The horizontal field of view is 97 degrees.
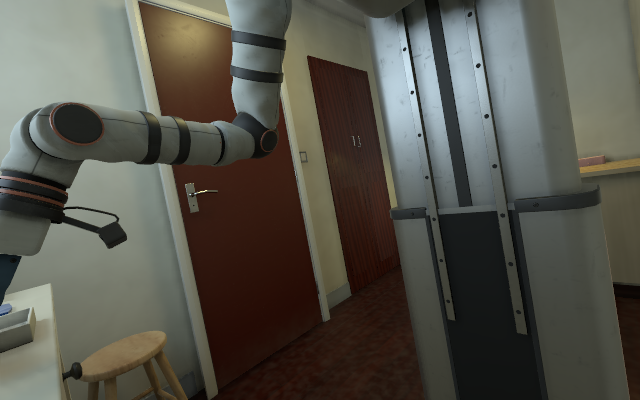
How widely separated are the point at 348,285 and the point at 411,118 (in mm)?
2121

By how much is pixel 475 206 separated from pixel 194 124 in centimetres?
40.1

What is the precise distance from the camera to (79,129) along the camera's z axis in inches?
11.31

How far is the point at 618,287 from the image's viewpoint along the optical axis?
162.3 centimetres

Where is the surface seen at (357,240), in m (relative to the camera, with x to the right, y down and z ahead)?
(0.330, 0.357, 2.480)

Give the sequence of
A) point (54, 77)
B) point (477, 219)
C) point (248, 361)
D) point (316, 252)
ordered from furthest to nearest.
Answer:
point (316, 252) > point (248, 361) > point (54, 77) > point (477, 219)

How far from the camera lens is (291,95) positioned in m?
2.144

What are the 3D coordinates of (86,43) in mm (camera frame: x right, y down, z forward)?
(-1077, -722, 1299)

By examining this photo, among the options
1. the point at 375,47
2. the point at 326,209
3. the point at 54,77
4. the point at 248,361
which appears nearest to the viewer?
the point at 375,47

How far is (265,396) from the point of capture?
1.350m

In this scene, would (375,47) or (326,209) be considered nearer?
(375,47)

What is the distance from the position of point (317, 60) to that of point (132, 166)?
1.667m

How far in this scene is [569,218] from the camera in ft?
0.986

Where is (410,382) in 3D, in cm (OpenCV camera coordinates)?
(40.7, 82.1, 126.7)

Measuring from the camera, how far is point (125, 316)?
1.298 m

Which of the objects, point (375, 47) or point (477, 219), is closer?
point (477, 219)

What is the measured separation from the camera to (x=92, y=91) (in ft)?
4.255

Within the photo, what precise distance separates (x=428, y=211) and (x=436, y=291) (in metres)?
0.121

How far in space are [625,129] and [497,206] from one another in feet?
7.828

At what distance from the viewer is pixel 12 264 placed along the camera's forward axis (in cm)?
29.4

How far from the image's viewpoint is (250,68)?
429mm

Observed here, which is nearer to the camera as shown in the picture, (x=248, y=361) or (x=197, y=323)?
(x=197, y=323)

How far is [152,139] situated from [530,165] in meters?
0.448
